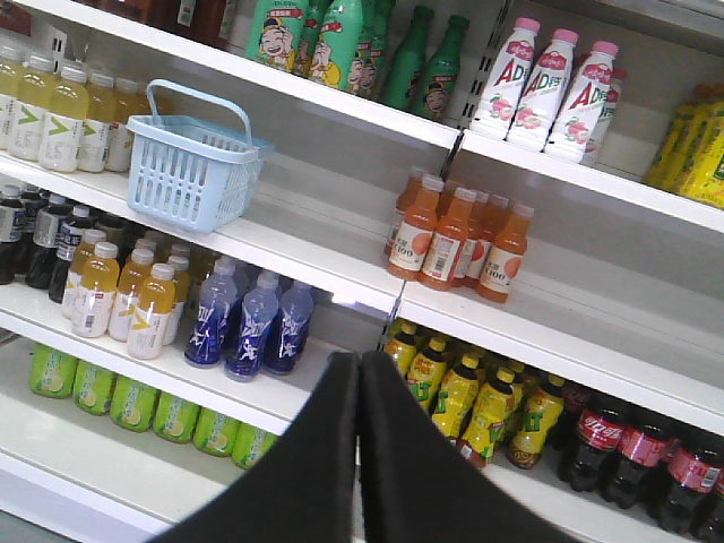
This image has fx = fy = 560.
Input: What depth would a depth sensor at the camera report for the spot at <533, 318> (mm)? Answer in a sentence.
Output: The camera is separated from the spot at <533, 318> by 1076mm.
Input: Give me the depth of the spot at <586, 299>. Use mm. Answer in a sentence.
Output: The estimated depth of the spot at <586, 299> from the camera is 1227mm.
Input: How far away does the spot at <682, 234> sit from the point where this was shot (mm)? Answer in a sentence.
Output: Relative to the camera, the spot at <682, 234> sits at a depth of 1168mm.
